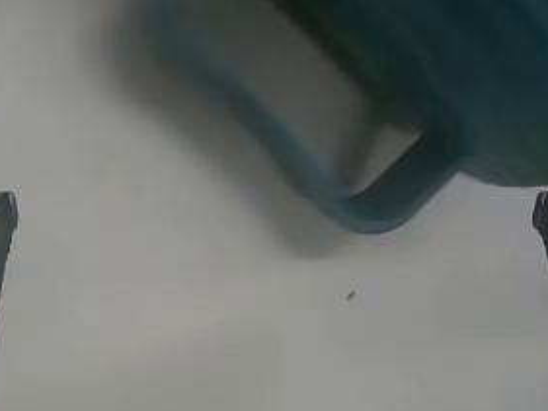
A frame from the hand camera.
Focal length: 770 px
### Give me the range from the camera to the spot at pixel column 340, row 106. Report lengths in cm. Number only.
17.0

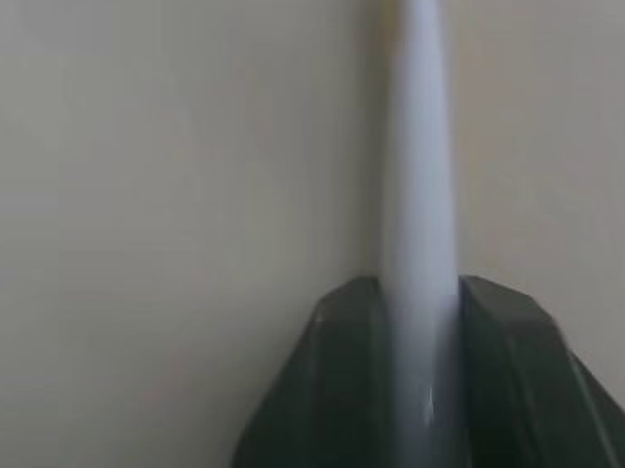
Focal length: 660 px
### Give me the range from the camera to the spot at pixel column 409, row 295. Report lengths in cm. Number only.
8.6

